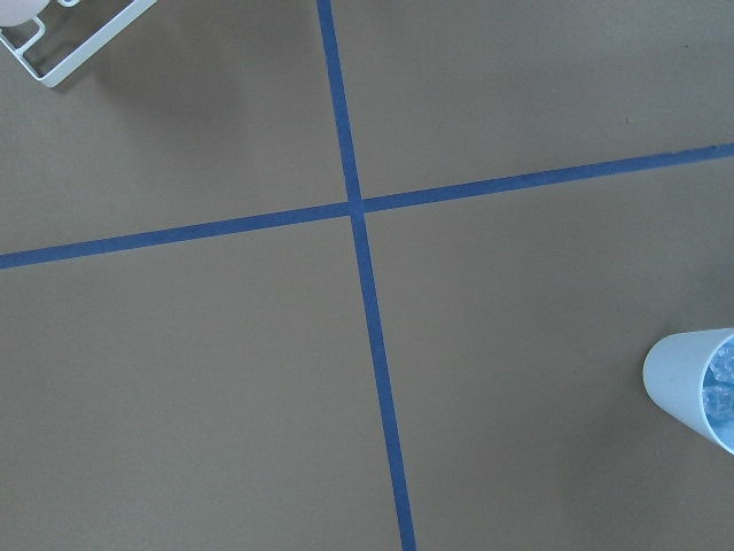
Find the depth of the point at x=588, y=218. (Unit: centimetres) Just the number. 38.5
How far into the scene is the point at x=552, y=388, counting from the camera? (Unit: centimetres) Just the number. 38.2
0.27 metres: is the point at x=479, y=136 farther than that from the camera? Yes.
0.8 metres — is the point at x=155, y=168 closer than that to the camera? Yes.
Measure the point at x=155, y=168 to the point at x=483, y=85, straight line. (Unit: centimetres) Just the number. 24.4
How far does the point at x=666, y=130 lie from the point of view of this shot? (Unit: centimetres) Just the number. 38.7
